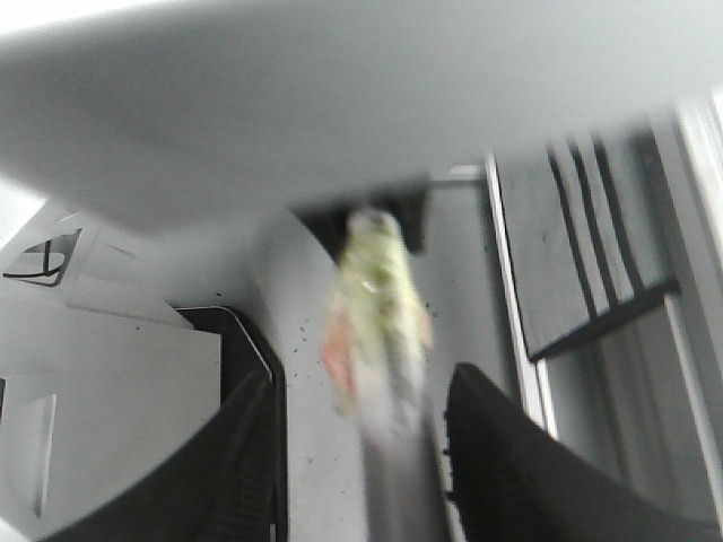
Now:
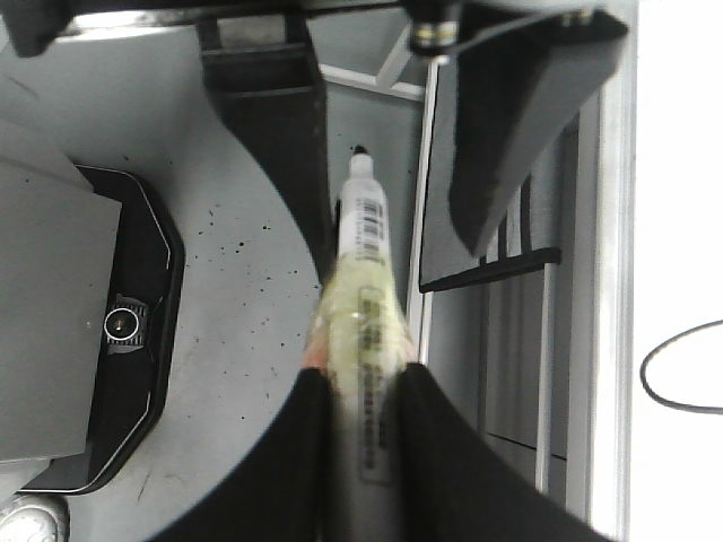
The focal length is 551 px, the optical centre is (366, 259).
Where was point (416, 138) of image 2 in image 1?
[485, 216]
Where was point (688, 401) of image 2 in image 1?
out of view
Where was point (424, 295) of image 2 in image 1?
[536, 367]
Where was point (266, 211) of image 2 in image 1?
hidden
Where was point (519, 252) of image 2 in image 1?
[631, 295]
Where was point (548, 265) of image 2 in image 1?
[668, 299]
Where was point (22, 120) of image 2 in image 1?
[124, 279]
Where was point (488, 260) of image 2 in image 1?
[599, 311]
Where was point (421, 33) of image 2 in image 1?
moved
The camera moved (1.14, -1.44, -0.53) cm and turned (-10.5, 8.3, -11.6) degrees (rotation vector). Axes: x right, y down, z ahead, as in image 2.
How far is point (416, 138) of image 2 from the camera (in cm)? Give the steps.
In image 1: (485, 216)
Lens distortion: small
With the camera's turn undone = (485, 216) rotated by (10.5, -8.3, 11.6) degrees = (422, 132)
Shift in x = 422 - 416 = 6 px, too small to triangulate
Depth by eye: about 117.3 cm
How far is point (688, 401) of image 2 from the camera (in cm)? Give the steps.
In image 1: out of view, so can't triangulate
Depth by eye: about 27.2 cm
